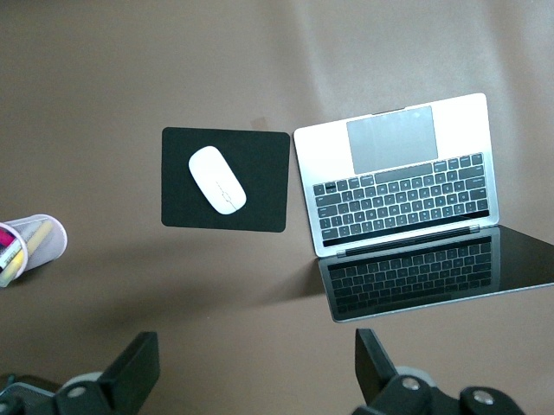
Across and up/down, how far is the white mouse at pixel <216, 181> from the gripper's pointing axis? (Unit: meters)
Left by 0.088 meters, then up by 0.077 meters.
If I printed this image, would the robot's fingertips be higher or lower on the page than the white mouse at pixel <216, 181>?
Lower.
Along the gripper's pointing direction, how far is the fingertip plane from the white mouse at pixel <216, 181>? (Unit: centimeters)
36.8 centimeters.
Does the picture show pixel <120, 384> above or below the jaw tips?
Below.
